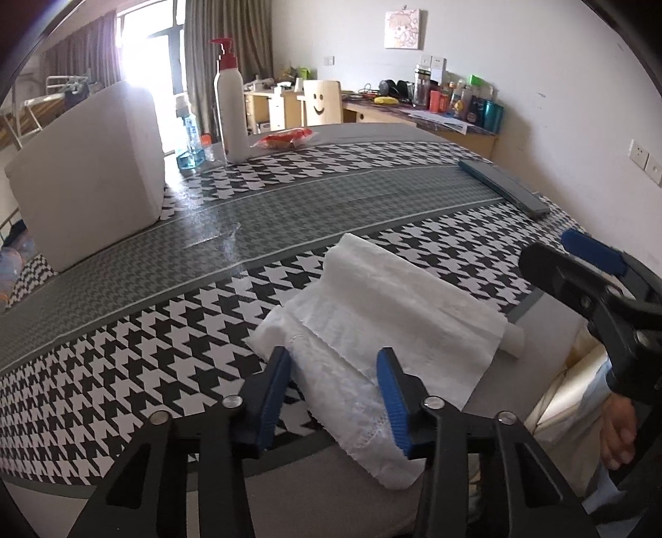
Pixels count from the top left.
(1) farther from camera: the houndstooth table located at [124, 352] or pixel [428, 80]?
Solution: Pixel [428, 80]
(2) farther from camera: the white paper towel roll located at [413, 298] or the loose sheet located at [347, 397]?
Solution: The white paper towel roll
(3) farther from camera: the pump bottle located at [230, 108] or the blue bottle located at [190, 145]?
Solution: The blue bottle
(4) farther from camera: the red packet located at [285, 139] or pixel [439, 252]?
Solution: The red packet located at [285, 139]
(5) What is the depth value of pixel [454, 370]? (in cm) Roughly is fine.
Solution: About 11 cm
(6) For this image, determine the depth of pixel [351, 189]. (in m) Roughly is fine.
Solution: About 0.26 m
